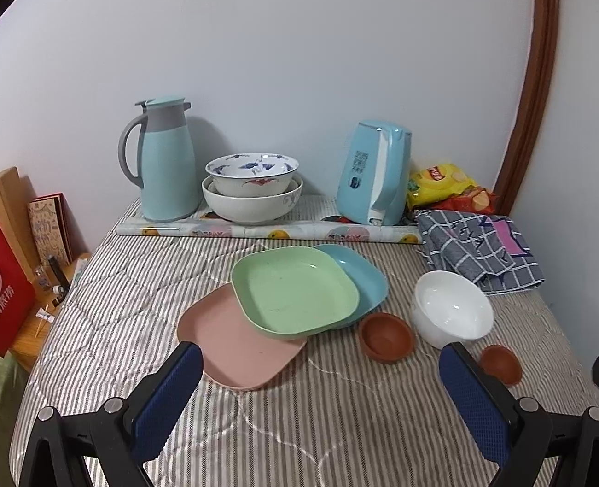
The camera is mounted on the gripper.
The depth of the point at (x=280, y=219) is 22.0 inches.
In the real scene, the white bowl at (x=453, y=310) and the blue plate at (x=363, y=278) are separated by 5.8 inches, point to point.
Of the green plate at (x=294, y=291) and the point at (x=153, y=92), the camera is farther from the point at (x=153, y=92).
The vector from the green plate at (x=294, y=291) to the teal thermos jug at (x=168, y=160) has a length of 13.6 inches.
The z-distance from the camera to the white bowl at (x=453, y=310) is 14.2 inches.
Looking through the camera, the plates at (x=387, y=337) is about 13.4 inches away.
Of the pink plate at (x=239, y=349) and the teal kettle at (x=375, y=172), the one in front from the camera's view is the pink plate.
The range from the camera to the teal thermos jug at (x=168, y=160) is 18.7 inches.
